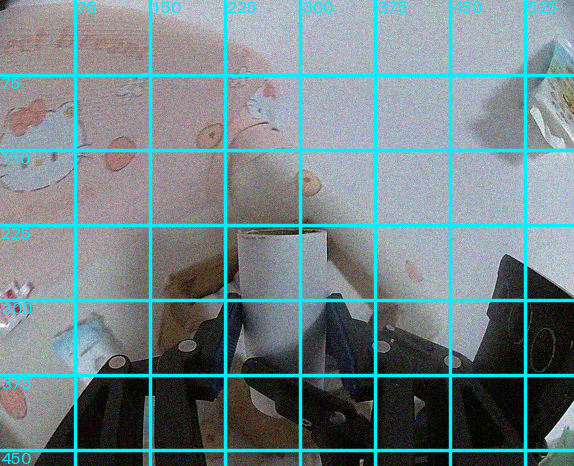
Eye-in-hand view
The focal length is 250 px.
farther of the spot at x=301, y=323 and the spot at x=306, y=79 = the spot at x=306, y=79
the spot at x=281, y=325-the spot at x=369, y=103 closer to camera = the spot at x=281, y=325
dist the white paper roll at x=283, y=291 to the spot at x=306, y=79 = 601 millimeters
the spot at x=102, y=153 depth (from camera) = 337 millimeters
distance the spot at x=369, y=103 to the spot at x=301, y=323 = 538 millimeters
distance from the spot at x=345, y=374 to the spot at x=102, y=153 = 482 millimeters
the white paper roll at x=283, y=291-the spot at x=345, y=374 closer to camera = the spot at x=345, y=374
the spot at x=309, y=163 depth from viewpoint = 506 millimeters
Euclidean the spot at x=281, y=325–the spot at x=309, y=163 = 448 millimeters
